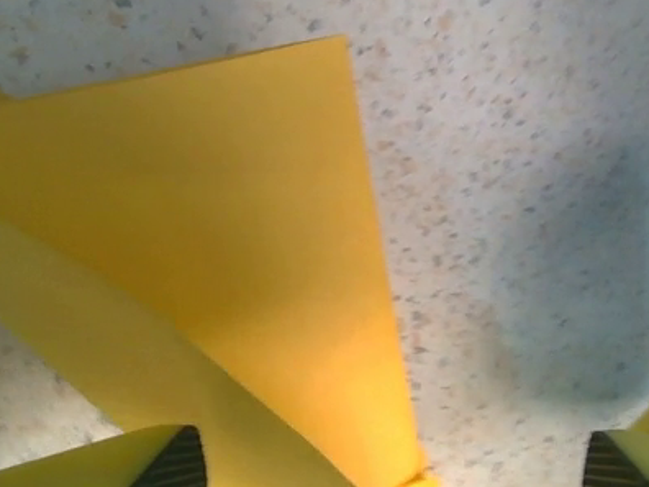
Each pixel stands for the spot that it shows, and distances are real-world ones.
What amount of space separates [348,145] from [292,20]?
0.101ft

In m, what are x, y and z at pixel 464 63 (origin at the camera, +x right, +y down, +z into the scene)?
(0.039, -0.050, 0.173)

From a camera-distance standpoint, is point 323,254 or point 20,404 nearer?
point 20,404

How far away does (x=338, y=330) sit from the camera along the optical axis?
0.152 metres

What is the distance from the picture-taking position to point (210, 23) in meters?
0.131

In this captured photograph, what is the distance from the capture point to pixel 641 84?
0.747ft

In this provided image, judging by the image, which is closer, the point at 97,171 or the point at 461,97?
the point at 97,171

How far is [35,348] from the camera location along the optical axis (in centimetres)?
11.7

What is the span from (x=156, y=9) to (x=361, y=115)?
0.172ft

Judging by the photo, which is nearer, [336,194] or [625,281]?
[336,194]

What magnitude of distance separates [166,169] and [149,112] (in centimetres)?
1.1

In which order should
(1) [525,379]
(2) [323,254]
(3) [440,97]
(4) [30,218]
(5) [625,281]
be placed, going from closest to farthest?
(4) [30,218] < (2) [323,254] < (3) [440,97] < (1) [525,379] < (5) [625,281]

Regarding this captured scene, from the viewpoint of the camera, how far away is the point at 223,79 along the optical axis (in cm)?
13.1

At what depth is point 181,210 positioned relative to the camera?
128 mm

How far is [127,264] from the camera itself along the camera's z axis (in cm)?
12.3

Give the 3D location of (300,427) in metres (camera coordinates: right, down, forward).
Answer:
(-0.005, 0.042, 0.148)

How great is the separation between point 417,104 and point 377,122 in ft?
0.047

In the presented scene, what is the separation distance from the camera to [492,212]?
183 millimetres

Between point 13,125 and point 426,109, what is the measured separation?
0.321 feet

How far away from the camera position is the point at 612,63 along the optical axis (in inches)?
8.47

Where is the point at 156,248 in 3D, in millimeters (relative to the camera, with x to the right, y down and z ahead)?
(-32, 1, 126)

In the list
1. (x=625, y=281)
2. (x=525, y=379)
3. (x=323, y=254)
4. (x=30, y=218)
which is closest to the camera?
(x=30, y=218)

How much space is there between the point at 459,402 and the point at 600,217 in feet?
0.289
